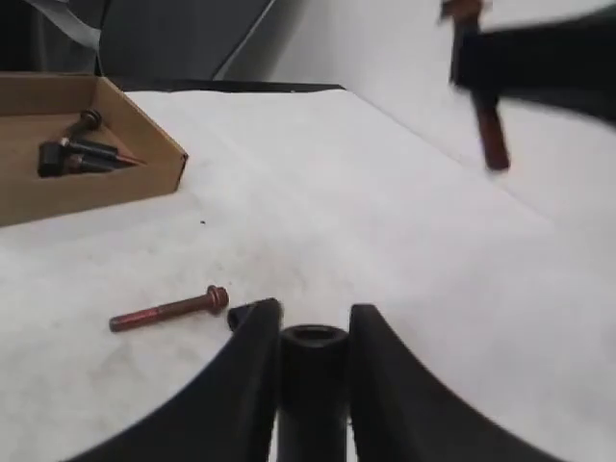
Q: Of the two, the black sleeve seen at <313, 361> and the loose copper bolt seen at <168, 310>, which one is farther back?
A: The loose copper bolt
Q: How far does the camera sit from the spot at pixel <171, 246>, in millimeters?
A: About 368 mm
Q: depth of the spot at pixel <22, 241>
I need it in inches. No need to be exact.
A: About 13 in
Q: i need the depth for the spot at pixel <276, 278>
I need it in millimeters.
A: About 377 mm
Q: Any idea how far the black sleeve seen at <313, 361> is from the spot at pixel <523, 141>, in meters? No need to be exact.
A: About 0.69 m
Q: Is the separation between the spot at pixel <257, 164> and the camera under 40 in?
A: Yes
